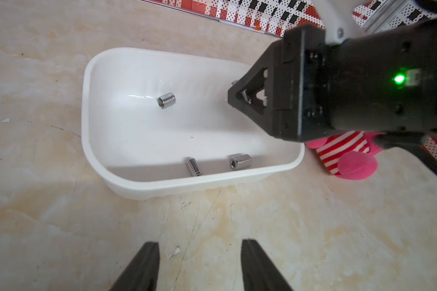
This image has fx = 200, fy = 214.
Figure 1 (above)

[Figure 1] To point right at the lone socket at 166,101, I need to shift 4.6 centimeters to the left and 1.0 centimeters up.
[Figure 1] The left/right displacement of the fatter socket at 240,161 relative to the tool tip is 5.6 centimeters to the right.
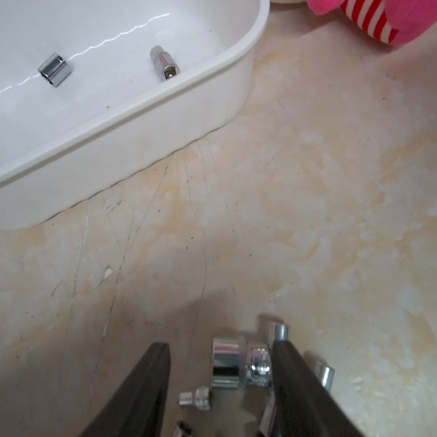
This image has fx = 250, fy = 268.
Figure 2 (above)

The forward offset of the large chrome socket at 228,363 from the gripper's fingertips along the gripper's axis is 1.6 centimeters.
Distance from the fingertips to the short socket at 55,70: 25.1 centimeters.
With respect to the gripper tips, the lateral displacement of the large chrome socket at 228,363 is 0.5 centimeters to the right.
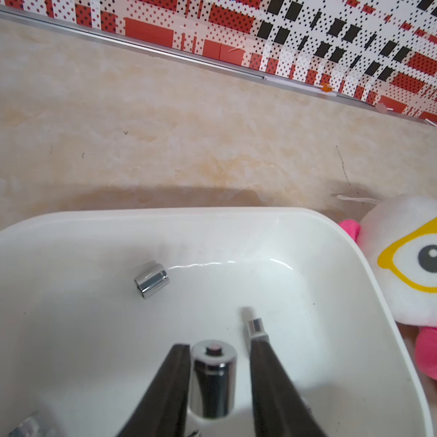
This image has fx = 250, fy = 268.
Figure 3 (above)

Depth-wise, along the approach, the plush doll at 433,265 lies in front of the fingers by 9.3 centimeters.
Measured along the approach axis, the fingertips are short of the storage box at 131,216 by 6.5 centimeters.
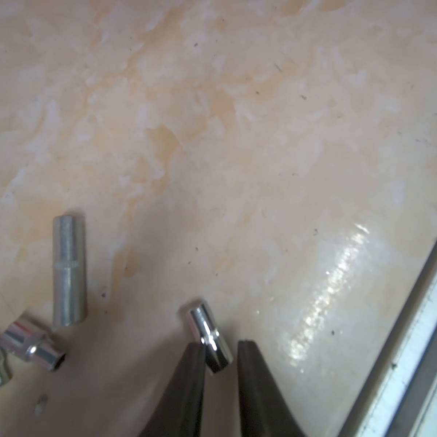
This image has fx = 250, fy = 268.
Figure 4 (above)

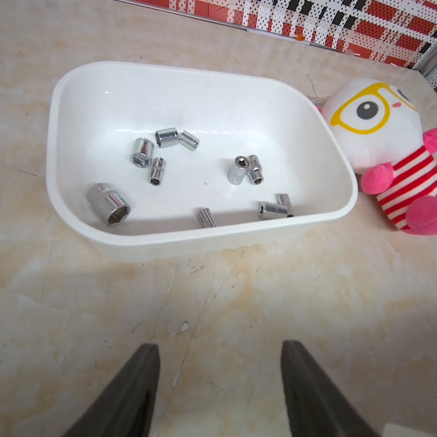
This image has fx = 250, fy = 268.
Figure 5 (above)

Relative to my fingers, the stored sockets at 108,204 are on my left.
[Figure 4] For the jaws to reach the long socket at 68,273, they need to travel 6.6 centimeters to the left, 1.8 centimeters up and 2.4 centimeters forward.
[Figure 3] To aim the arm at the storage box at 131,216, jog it 5.1 centimeters to the left and 2.3 centimeters up.
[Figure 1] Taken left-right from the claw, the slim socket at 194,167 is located 0.6 centimeters to the left.
